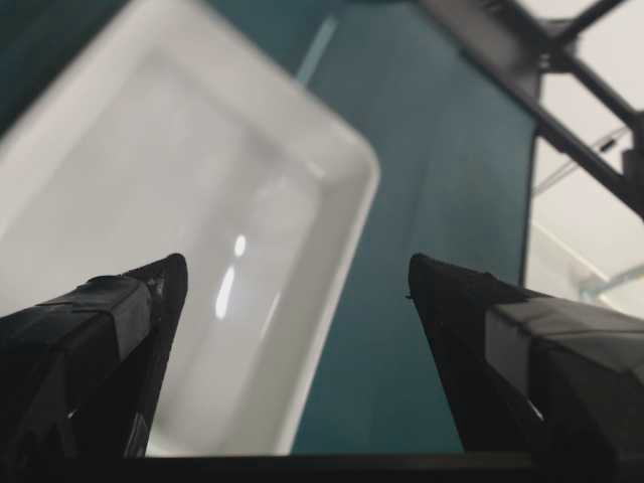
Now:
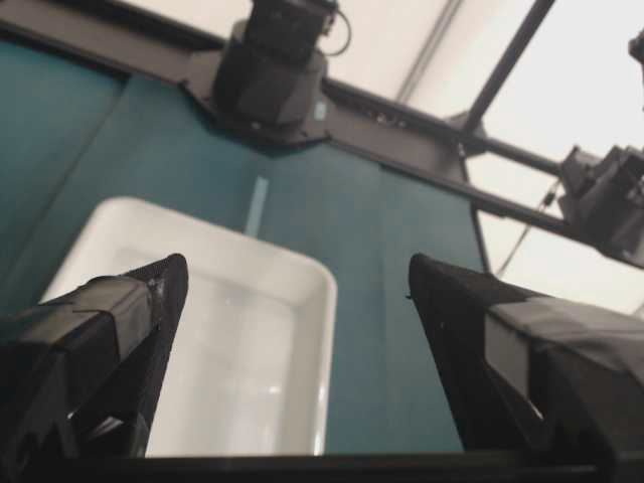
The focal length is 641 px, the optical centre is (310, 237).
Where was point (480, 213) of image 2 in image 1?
[540, 140]
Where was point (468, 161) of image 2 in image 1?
[547, 76]
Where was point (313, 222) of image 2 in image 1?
[370, 92]
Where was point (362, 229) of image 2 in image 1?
[418, 118]
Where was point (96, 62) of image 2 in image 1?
out of view
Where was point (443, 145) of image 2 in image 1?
[526, 48]
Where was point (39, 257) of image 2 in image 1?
[55, 31]
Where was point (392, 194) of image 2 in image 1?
[461, 88]
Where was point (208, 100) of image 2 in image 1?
out of view
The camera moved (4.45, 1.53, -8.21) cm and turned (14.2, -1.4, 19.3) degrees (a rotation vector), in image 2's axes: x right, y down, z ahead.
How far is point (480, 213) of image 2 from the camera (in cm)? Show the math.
Same point in image 1: (540, 140)
Lens distortion: small
Corrected for the turn = (540, 140) rotated by (-14.2, 1.4, -19.3) degrees = (534, 224)
Disparity in x = 534 - 480 = 54 px
Pixels from centre = 534 - 310 = 224 px
Depth = (focal length * move right - pixels from centre * move ahead) / disparity = (641 * 4.45 - 224 * (-8.21)) / 54 = (2852.45 - (-1839.04)) / 54 = 4691.49 / 54 = 86.9 cm
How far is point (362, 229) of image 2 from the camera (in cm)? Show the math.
Same point in image 1: (418, 118)
Lens distortion: small
Corrected for the turn = (418, 118) rotated by (-14.2, 1.4, -19.3) degrees = (413, 244)
Disparity in x = 413 - 362 = 51 px
Pixels from centre = 413 - 310 = 103 px
Depth = (focal length * move right - pixels from centre * move ahead) / disparity = (641 * 4.45 - 103 * (-8.21)) / 51 = (2852.45 - (-845.63)) / 51 = 3698.08 / 51 = 72.5 cm
